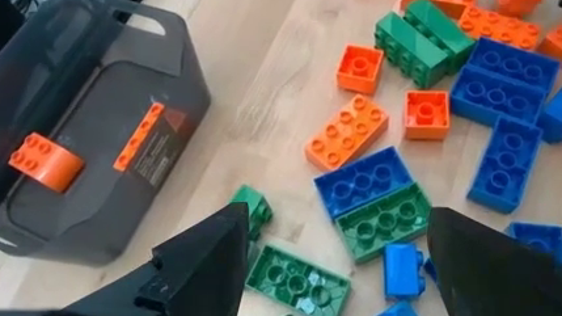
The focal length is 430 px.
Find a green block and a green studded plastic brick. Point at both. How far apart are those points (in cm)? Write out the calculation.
Green block: pixel (388, 220), depth ≈ 30.4 cm
Green studded plastic brick: pixel (283, 277), depth ≈ 29.1 cm
Difference in the image plane ≈ 8.3 cm
Depth difference = 30.4 − 29.1 = 1.3 cm
Total distance = √(difference in the image plane² + depth difference²) = √(8.3² + 1.3²) = 8.4 cm
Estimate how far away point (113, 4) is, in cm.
34.4
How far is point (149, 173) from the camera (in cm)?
32.7
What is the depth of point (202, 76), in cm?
35.4
